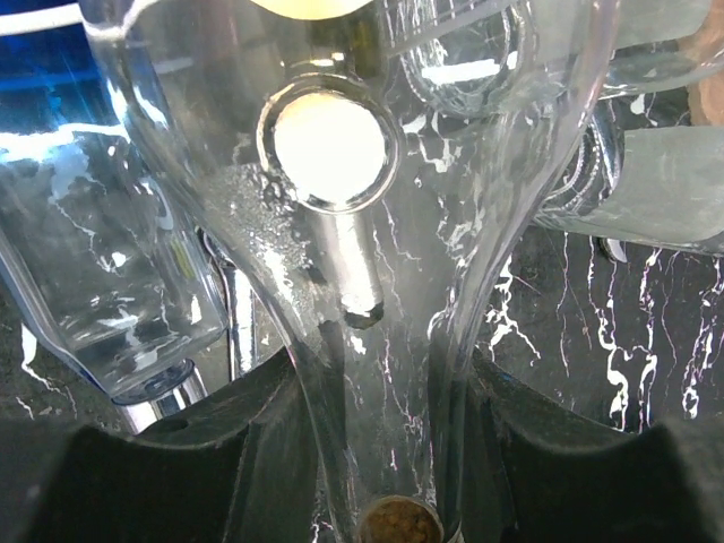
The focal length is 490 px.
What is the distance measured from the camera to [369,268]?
96 millimetres

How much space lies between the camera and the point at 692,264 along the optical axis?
41.7 cm

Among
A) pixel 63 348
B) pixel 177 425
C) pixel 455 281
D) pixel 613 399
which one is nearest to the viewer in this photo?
pixel 177 425

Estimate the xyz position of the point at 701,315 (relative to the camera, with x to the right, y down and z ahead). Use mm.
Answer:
(322, 41, 439)

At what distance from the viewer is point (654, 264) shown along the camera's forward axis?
0.394 meters

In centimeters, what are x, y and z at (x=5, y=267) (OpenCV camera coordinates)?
(-10.7, -0.1, 15.2)

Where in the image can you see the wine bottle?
(453, 226)

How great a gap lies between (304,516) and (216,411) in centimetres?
3.7

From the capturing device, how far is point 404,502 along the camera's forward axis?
99mm

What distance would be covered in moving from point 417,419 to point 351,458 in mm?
16

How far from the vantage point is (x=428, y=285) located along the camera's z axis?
97 millimetres

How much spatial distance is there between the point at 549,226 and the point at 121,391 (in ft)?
0.860

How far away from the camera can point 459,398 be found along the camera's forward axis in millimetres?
97

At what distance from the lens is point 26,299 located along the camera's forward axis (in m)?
0.155

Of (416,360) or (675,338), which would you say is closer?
(416,360)

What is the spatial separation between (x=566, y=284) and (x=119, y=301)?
29.8cm

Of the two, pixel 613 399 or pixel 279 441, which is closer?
pixel 279 441

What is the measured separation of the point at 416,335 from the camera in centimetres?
9.8
